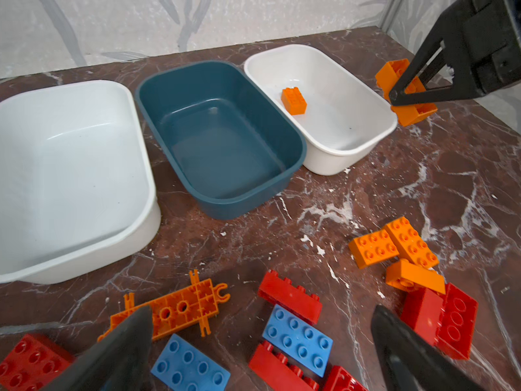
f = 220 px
* **jaws-to-blue brick seen at <183, 367> translation (mm; count right and down and forward as positive):** (-69, +129, +50)
* **the glossy studded orange brick seen at <372, 247> forward separation from fingertips along the approach axis (mm):** 152
* **the glossy studded orange brick seen at <372, 247> offset left or right of the fingertips (mm; count right as positive):** +139
